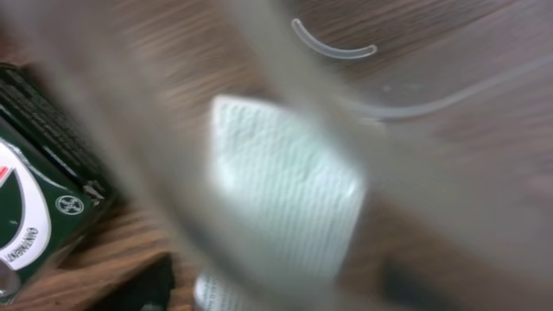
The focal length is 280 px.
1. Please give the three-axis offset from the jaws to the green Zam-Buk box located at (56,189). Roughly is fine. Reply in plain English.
Estimate: 7 cm to the left, 2 cm up and 0 cm forward.
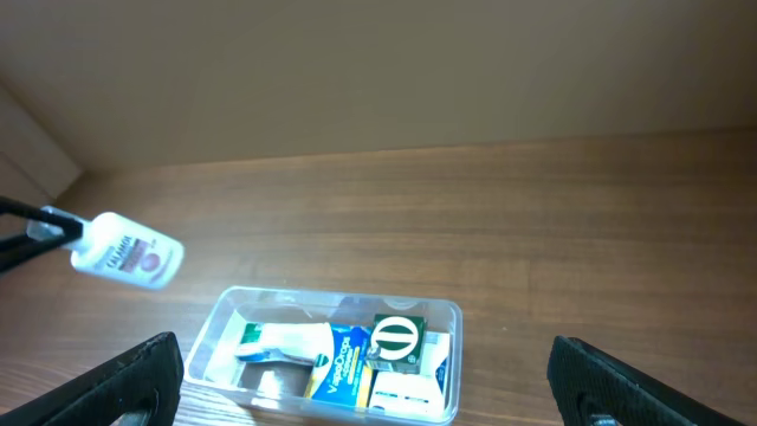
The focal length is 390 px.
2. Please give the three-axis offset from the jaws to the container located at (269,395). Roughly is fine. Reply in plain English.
Estimate: 13 cm to the left, 32 cm down and 26 cm forward.
